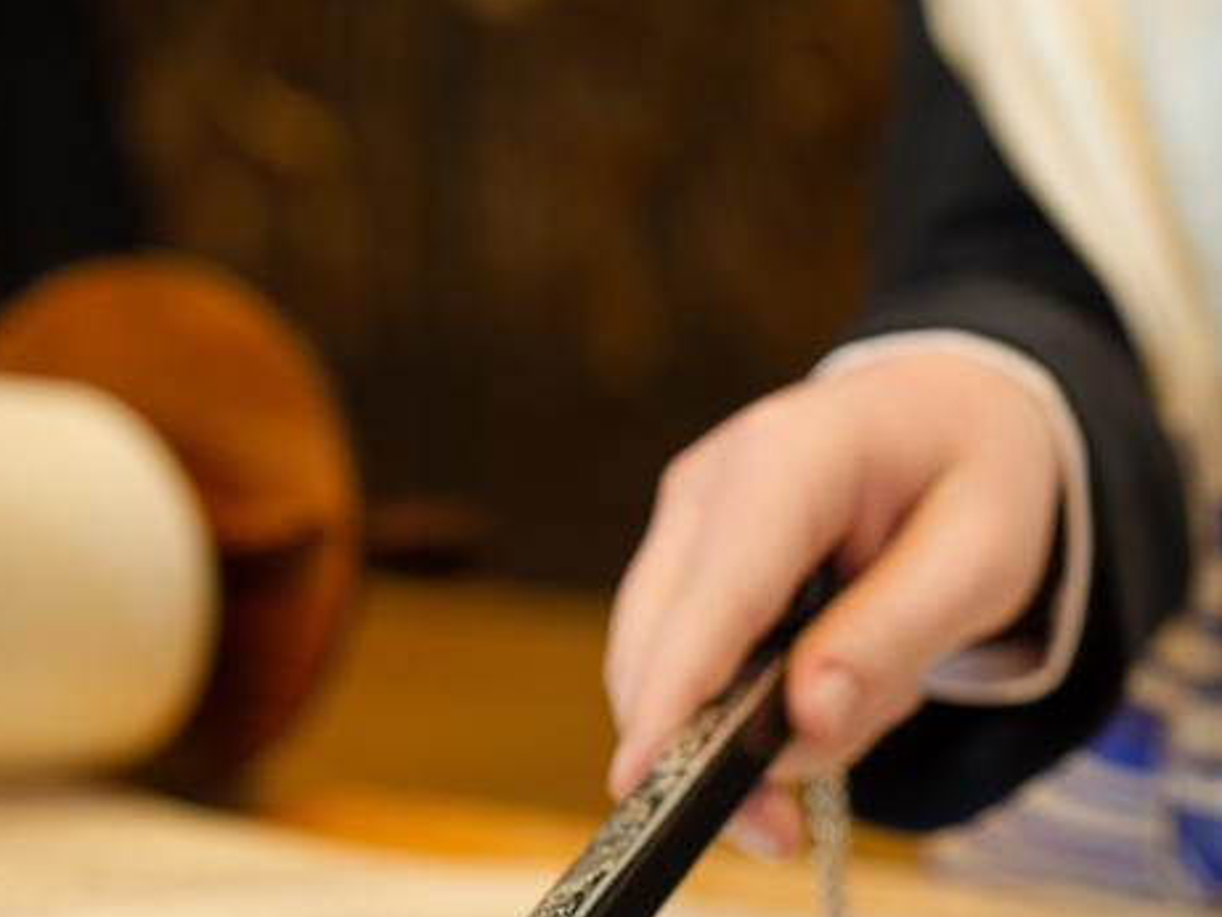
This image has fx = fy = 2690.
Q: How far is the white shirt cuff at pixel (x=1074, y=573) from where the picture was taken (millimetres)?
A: 586 mm
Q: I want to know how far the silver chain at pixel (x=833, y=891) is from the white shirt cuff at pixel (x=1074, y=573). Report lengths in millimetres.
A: 99 mm
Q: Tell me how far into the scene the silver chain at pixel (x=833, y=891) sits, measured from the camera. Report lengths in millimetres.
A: 540 mm
